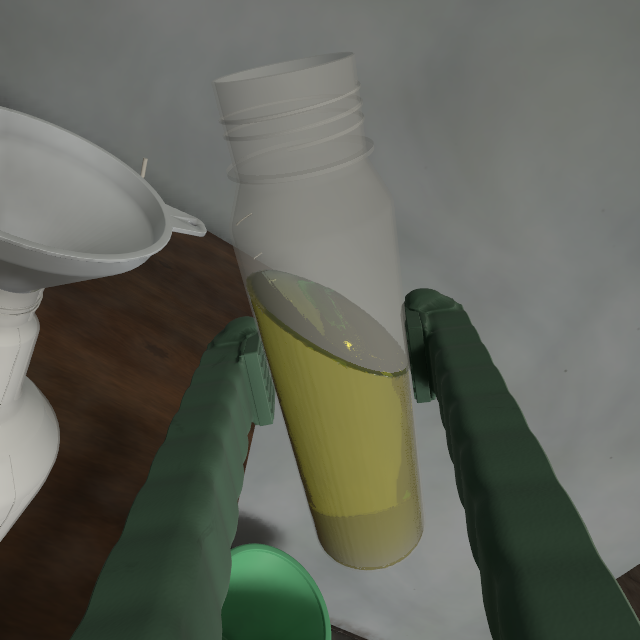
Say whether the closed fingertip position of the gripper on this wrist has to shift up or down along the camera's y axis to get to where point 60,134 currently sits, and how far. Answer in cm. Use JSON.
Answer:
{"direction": "up", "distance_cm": 9.8}

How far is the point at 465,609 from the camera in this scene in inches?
49.04

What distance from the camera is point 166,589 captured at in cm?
8.9

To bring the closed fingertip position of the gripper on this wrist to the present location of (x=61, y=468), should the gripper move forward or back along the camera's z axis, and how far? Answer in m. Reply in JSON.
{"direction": "forward", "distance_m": 0.122}

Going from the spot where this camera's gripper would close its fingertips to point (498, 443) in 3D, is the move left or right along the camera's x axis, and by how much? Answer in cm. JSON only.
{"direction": "right", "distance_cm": 3.2}

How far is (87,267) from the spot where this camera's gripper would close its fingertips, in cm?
11.1

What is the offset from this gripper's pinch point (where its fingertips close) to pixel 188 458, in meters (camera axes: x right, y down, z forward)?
(-0.042, 0.023, -0.103)

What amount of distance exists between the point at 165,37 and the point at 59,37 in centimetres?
14.3

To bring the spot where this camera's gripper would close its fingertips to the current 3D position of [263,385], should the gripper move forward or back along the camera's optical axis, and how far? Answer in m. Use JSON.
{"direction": "back", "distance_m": 0.032}

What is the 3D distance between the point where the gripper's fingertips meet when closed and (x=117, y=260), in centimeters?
10.3

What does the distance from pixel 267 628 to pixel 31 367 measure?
912 millimetres

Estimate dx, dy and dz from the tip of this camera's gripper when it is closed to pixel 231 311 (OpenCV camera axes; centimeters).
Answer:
(-12.1, -2.4, 41.1)

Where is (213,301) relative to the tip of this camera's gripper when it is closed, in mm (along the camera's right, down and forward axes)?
(-143, -37, 405)

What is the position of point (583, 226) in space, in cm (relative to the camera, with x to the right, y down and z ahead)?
(40.4, -14.3, 77.2)

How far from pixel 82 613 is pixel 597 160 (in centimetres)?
79.8

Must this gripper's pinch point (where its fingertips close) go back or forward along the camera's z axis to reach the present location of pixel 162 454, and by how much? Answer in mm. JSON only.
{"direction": "back", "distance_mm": 99}

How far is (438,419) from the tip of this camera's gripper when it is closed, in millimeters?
781

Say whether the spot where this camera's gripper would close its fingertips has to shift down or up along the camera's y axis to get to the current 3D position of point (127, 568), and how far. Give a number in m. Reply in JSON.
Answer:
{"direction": "down", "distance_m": 0.033}

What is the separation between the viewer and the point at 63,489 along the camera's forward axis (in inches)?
13.57

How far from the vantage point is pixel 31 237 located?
0.746ft
